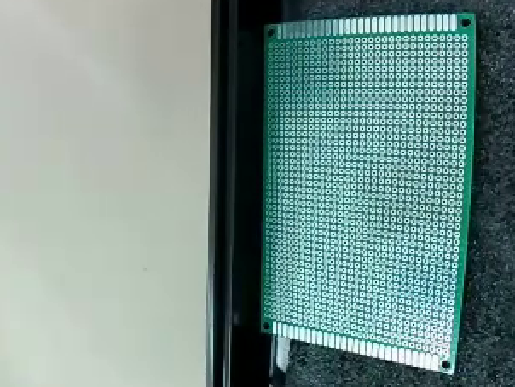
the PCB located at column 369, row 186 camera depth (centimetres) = 20.9
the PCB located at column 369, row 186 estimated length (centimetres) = 12.1
